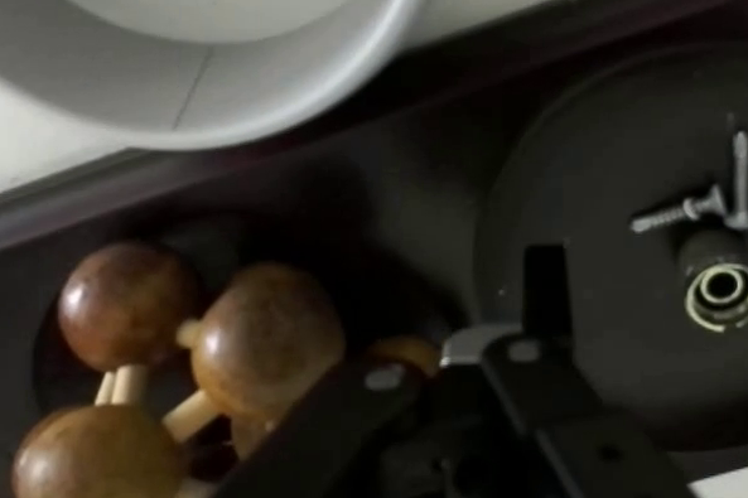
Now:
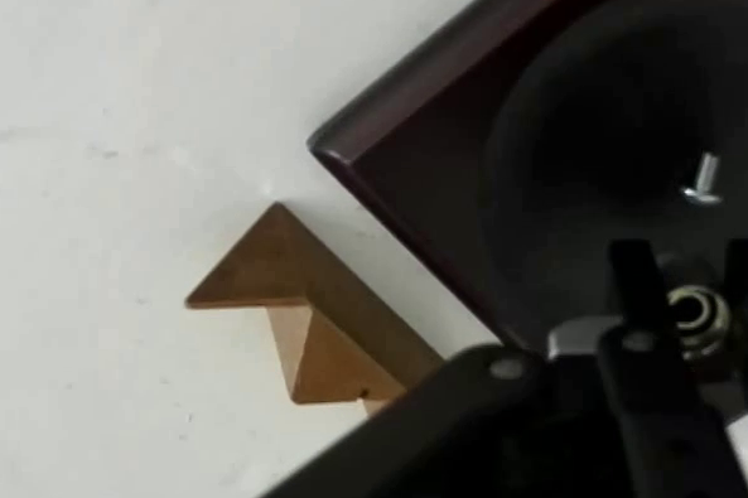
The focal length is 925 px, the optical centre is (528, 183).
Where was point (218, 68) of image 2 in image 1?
out of view
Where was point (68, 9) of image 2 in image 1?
out of view
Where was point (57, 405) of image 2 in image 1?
out of view
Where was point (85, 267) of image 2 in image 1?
out of view
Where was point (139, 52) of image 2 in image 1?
out of view
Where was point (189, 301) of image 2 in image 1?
out of view
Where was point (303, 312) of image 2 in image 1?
out of view
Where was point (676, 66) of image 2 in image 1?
out of view
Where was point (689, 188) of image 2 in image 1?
out of view
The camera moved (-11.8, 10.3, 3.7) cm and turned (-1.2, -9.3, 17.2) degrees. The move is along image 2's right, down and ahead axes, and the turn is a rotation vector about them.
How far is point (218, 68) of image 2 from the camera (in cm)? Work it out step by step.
Same point in image 1: out of view, so can't triangulate
Depth by eye: about 18.3 cm
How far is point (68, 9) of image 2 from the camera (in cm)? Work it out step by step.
Same point in image 1: out of view, so can't triangulate
Depth by eye: about 17.6 cm
